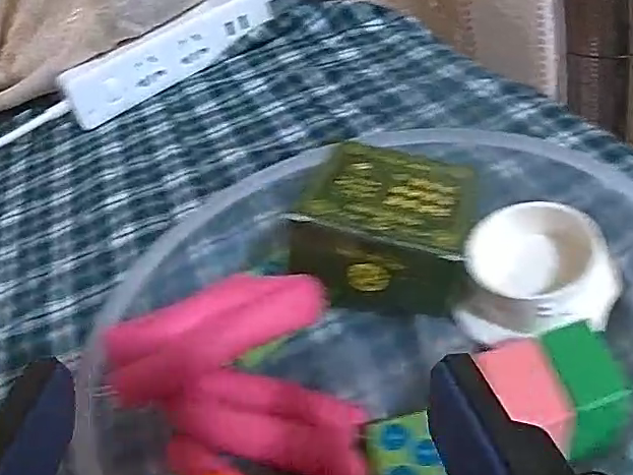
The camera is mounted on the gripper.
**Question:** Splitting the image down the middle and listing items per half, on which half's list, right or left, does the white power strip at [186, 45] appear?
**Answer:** left

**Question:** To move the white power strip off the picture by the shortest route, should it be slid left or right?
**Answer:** left

